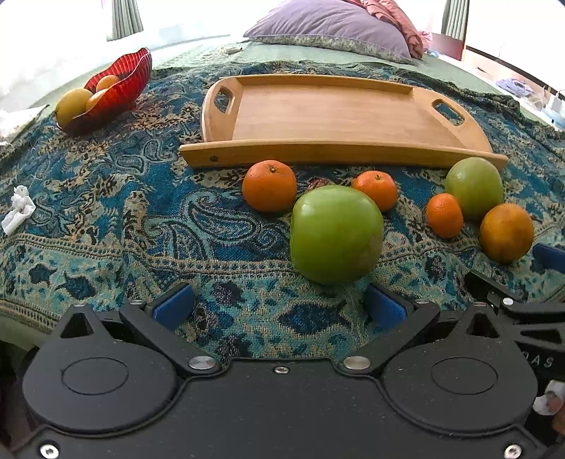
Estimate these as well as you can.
The empty wooden tray at column 339, row 117 — depth (inches)? Tell me briefly. Answer can't see it if you can't see it. It's 12.1 in away.
From the camera's point of view, how much farther is the spot at pixel column 222, row 11 than the large green apple at column 335, row 235 (inches)? Tell me briefly. Answer can't see it if you can't see it. Close to 42.9 in.
Can the camera see the red bowl right now? (yes/no) yes
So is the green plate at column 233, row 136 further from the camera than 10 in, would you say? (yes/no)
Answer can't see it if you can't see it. can't see it
Can the camera see the big orange right now? (yes/no) yes
